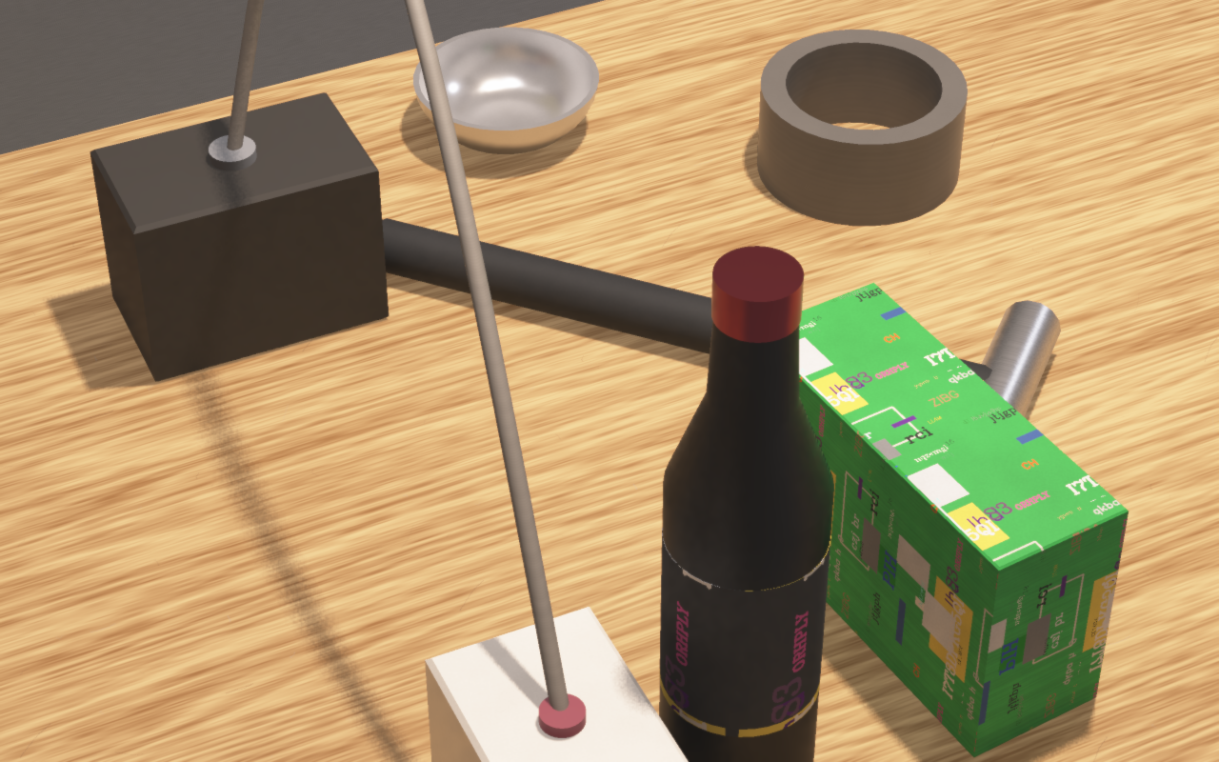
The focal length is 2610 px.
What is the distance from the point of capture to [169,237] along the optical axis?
112.3 cm

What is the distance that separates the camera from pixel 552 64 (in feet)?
4.38

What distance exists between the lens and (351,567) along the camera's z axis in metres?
1.08

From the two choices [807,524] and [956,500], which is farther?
[956,500]

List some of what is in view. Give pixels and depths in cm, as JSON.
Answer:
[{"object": "bottle", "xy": [747, 533], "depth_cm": 88.9}, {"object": "bowl", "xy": [512, 88], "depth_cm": 133.9}]

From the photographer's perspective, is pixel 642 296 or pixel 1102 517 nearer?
pixel 1102 517

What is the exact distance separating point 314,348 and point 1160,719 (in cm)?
41.6

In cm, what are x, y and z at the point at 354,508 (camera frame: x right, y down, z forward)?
(-10.8, 5.4, 110.6)

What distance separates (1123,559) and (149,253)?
17.06 inches

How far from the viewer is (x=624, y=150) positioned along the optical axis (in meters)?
1.31

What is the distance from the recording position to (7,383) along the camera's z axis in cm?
116.9

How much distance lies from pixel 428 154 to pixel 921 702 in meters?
0.43

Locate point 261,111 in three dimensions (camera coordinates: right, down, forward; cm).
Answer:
(-15.8, -12.2, 118.1)

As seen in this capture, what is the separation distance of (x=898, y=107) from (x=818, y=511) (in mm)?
457

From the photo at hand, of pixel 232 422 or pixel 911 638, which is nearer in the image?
pixel 911 638

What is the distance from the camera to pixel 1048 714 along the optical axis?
1.01 m

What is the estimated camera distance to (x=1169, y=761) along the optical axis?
1.00 metres

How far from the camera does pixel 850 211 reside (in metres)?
1.25
